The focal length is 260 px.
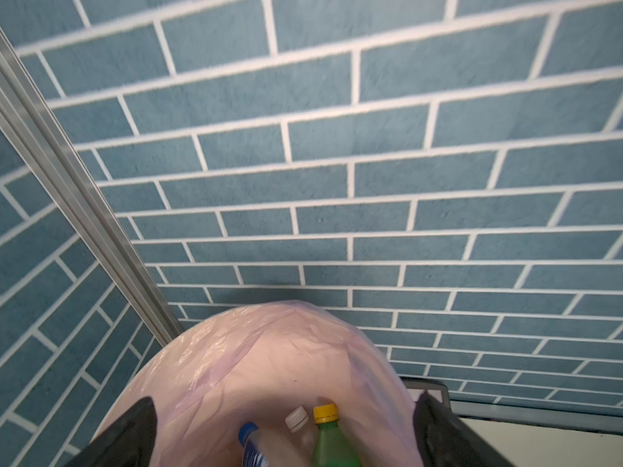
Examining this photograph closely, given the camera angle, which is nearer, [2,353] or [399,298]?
[2,353]

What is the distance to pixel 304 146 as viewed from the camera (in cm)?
25.9

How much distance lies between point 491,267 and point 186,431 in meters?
0.390

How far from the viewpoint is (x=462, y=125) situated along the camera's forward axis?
0.241 metres

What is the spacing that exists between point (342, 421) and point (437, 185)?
0.928ft

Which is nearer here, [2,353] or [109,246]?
[2,353]

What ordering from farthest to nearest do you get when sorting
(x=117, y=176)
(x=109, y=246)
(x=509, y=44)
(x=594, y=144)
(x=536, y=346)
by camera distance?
(x=536, y=346) > (x=109, y=246) > (x=117, y=176) > (x=594, y=144) > (x=509, y=44)

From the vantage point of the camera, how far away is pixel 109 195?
30.8 centimetres

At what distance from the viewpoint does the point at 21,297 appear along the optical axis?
235 mm

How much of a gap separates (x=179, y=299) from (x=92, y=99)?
0.277 metres

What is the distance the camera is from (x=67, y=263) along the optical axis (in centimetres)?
28.6

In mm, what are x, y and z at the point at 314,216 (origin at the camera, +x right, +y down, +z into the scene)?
(0, -16, 302)

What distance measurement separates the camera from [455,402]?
48.5 cm

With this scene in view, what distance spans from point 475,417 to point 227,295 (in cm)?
46.5

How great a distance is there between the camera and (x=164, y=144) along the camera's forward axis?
0.268 metres

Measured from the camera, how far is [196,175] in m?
0.285

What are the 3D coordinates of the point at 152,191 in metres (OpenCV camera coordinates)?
(-0.192, -0.046, 0.300)

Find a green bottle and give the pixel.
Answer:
[332,442]
